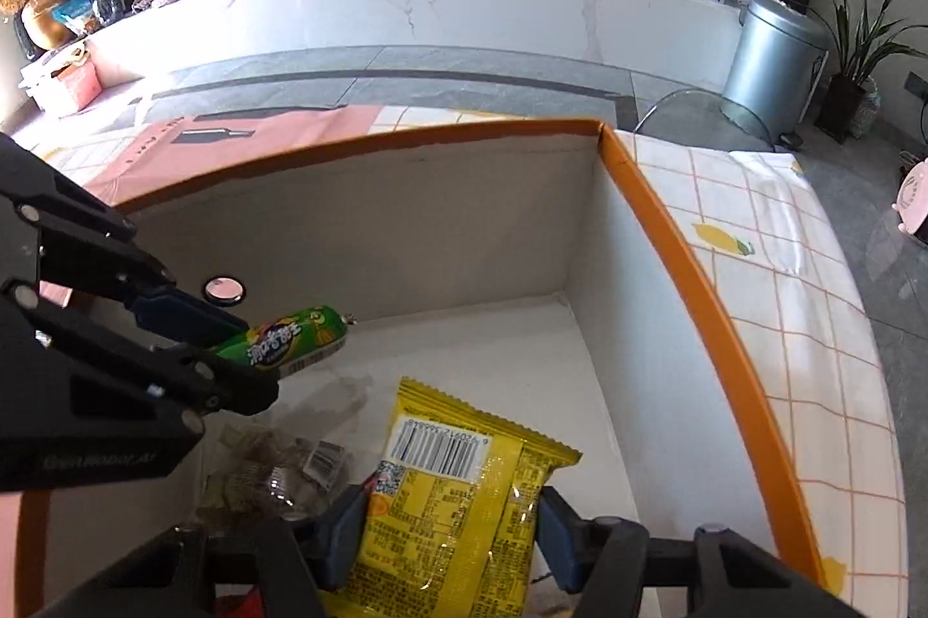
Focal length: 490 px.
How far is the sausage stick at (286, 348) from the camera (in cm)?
20.9
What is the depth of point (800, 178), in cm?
35.6
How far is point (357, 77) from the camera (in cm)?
122.8
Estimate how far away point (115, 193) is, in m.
0.351
